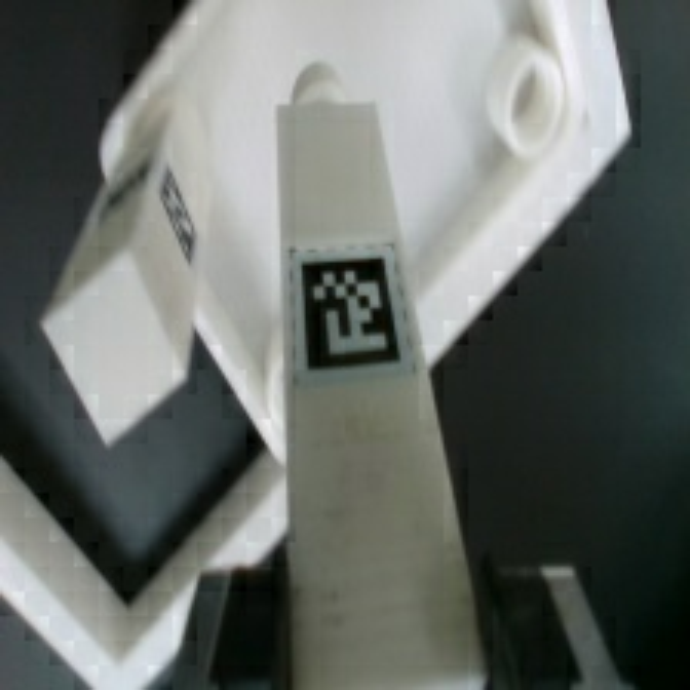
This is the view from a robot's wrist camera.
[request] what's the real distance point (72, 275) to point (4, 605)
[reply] 25.0 centimeters.
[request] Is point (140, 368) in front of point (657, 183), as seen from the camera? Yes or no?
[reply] Yes.
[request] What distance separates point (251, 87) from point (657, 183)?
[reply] 26.7 centimeters.
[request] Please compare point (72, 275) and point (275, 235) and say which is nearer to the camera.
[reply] Point (72, 275).
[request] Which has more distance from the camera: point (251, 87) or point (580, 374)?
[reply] Point (580, 374).
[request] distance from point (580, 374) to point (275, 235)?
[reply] 23.2 centimeters.
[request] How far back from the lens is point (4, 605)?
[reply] 33.5 centimeters.
